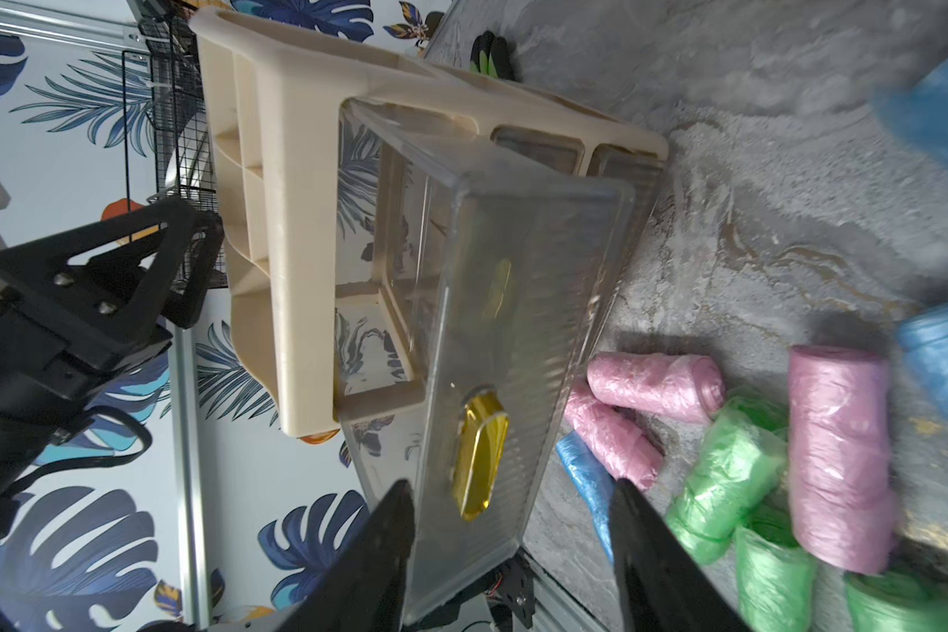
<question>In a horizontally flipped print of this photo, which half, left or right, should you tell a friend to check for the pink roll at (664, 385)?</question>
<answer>left</answer>
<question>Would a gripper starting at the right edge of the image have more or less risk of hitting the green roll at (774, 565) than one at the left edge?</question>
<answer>more</answer>
